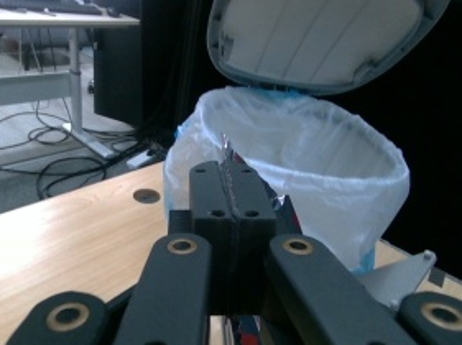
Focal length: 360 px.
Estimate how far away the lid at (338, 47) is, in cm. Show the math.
Real span: about 19.5 cm
Endpoints: (209, 47), (411, 47)
Span in the image = 411 - 209 = 202 px
Depth = focal length * real span / span in the image = 360 * 19.5 / 202 = 34.8 cm
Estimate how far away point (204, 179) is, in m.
0.111
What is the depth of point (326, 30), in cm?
34.0
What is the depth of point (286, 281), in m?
0.068
